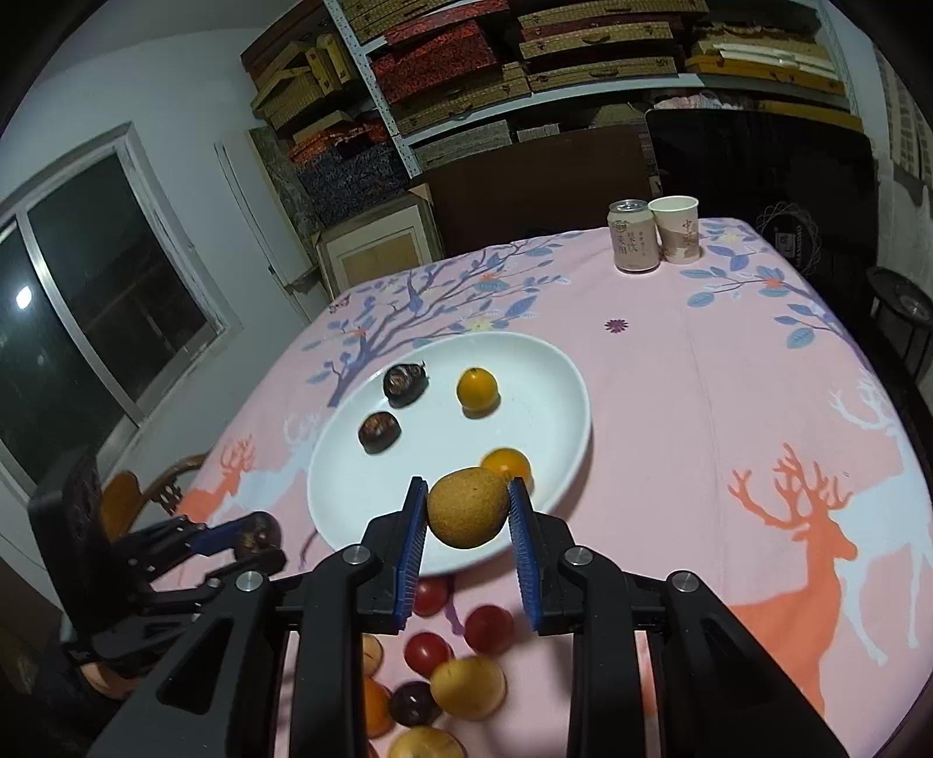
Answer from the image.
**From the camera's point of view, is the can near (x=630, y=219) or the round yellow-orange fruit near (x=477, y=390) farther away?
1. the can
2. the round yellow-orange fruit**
1

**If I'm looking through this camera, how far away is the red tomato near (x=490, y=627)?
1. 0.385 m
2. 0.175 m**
2

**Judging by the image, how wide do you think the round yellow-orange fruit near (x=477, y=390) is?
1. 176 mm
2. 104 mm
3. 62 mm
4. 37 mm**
4

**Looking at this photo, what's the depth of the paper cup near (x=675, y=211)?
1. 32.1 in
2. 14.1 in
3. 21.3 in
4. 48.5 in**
2

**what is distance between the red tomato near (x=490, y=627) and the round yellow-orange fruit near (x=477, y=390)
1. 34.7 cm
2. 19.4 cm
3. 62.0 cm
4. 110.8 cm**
2

